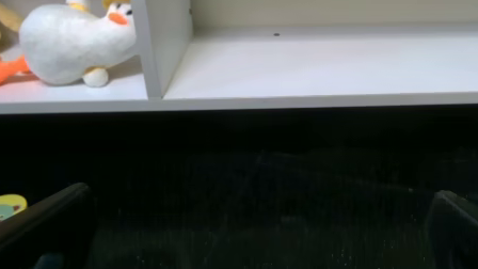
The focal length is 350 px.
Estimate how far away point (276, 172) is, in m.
0.347
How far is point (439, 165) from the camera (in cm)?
34.6
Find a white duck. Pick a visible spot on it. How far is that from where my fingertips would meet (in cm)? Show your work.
Where the fingertips would meet: pixel (262, 192), depth: about 9.9 cm
White duck: pixel (75, 44), depth: about 31.9 cm
Ahead = object depth - fingertip depth = 31.9 - 9.9 = 22.0 cm
Right of the fingertips: about -17.1 cm
Down from the fingertips: about -6.8 cm
Straight-line distance = sqrt(ahead^2 + right^2 + down^2) = sqrt(22.0^2 + (-17.1)^2 + (-6.8)^2) = 28.7 cm
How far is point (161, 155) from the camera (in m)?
0.376
